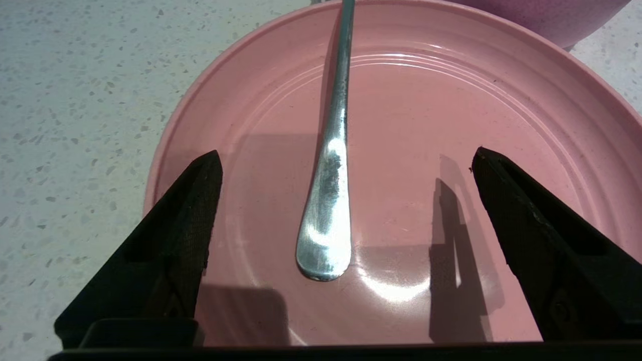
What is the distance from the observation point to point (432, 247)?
0.13 m

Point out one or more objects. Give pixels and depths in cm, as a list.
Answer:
- slim silver metal fork [328,201]: 13.5 cm

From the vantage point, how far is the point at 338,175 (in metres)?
0.14

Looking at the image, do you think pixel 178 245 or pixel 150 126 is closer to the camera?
pixel 178 245

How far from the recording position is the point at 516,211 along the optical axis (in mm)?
104

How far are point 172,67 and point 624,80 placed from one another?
0.807 feet

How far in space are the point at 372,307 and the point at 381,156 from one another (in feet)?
0.21

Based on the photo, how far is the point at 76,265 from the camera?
12.5 cm

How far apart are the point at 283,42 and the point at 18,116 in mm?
127

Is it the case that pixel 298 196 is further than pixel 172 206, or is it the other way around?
pixel 298 196

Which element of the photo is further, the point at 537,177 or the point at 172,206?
the point at 537,177

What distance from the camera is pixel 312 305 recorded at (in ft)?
0.39

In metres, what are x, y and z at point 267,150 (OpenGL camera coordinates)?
(-0.022, 0.015, -0.143)

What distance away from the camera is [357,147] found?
0.15 metres

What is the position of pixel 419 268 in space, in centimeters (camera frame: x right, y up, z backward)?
(4.0, -3.3, -12.8)

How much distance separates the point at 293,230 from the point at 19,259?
0.343 feet

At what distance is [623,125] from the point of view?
13.6cm

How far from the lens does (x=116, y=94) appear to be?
0.520ft
